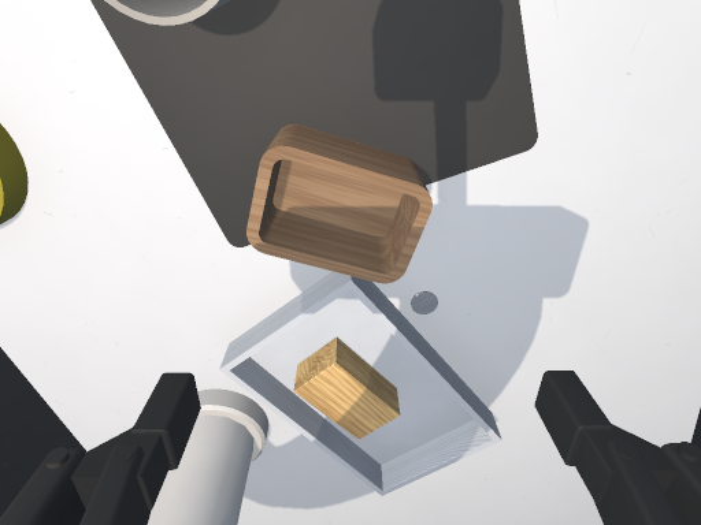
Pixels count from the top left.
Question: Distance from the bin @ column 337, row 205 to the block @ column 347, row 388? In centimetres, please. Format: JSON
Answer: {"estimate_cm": 15.0}

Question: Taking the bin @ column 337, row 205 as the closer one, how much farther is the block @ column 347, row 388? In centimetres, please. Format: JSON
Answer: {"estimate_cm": 4.6}

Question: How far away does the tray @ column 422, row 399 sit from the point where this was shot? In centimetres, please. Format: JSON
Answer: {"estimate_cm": 39.3}

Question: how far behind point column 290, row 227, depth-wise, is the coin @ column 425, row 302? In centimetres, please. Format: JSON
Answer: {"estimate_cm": 6.1}

